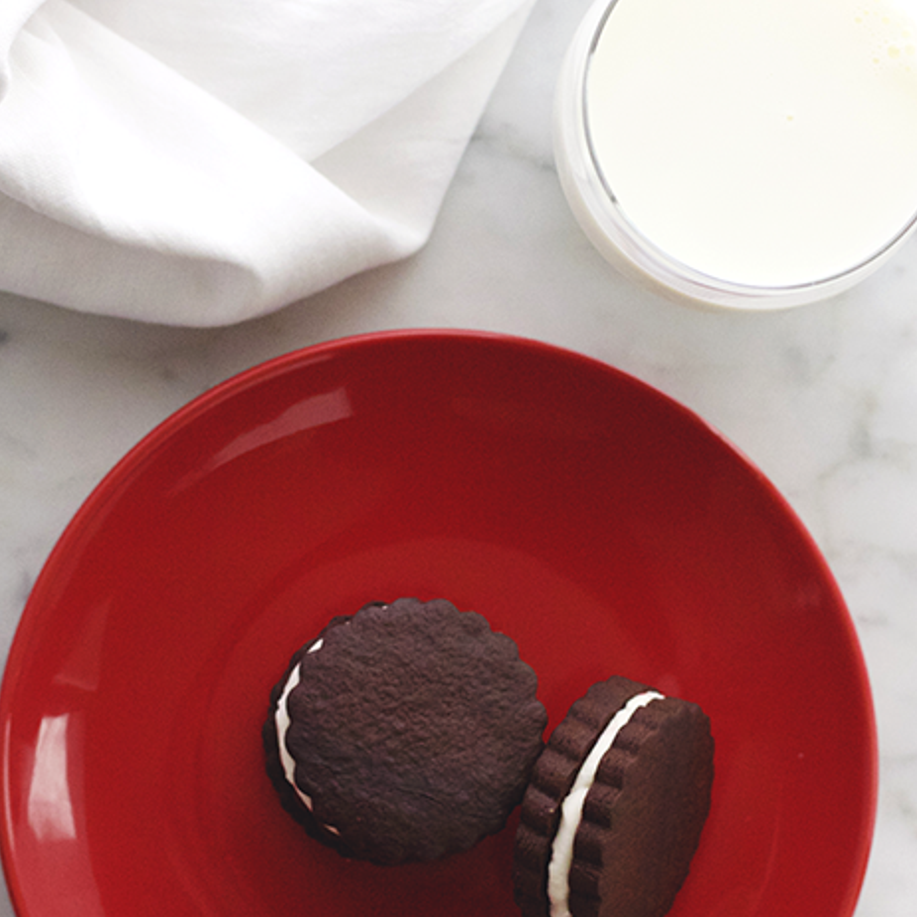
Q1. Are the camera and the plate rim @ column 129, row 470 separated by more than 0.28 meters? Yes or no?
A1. Yes

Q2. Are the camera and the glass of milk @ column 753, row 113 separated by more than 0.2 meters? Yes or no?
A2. Yes

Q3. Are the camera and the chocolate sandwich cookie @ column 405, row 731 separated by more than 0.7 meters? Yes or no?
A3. No

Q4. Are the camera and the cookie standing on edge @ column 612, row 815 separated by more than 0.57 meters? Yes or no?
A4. No

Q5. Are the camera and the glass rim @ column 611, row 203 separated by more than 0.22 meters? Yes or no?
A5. Yes

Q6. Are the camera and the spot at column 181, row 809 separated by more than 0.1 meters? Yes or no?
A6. Yes

